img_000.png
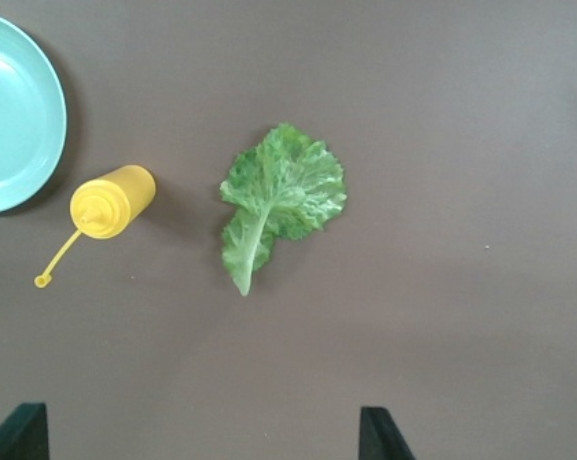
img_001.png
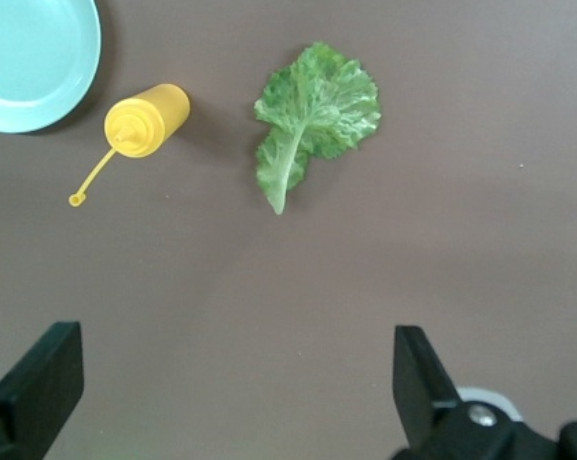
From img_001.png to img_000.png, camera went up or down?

Up.

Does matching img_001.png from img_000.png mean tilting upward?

No.

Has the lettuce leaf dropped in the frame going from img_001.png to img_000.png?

Yes.

